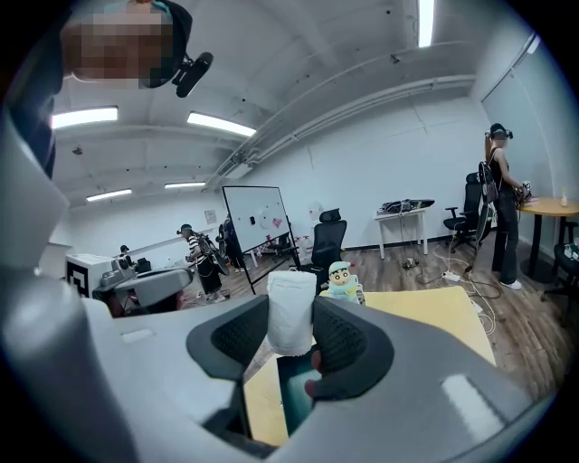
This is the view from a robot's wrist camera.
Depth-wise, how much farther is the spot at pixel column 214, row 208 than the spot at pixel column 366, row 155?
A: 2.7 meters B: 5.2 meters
A
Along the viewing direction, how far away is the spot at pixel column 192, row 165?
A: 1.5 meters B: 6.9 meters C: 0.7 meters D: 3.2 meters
D
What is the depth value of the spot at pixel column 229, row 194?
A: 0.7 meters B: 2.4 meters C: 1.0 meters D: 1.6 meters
D
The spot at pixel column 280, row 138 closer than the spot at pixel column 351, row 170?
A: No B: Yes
A
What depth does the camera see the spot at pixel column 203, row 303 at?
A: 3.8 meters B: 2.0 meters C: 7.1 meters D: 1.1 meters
B
